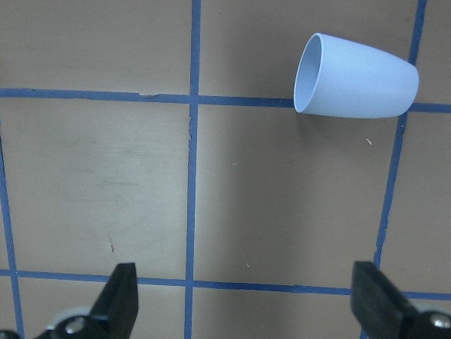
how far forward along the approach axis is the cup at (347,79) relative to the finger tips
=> Around 19.7 cm to go.
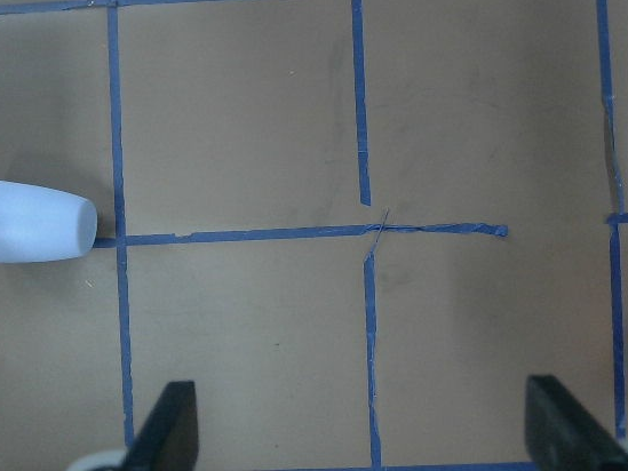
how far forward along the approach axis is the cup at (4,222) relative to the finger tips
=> Around 29.6 cm to go.
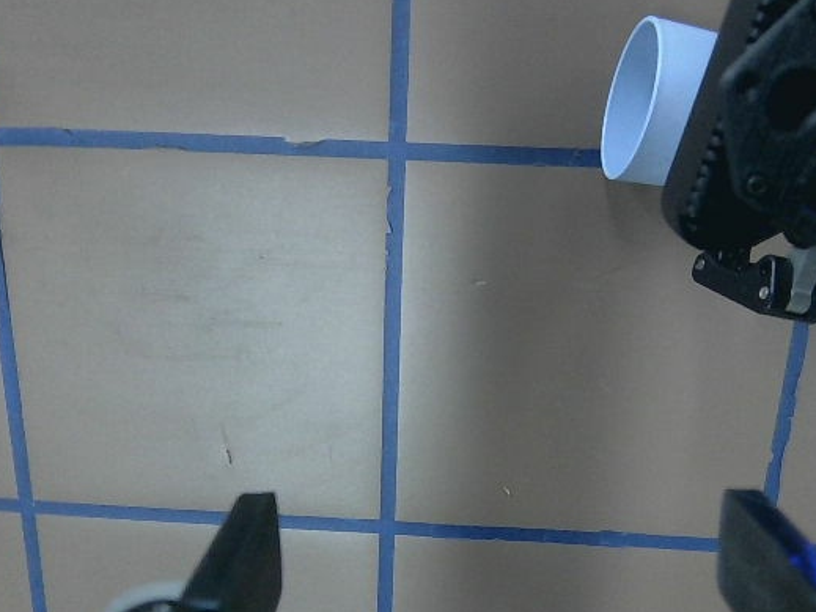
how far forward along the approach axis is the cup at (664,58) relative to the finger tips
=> Around 19.6 cm to go.
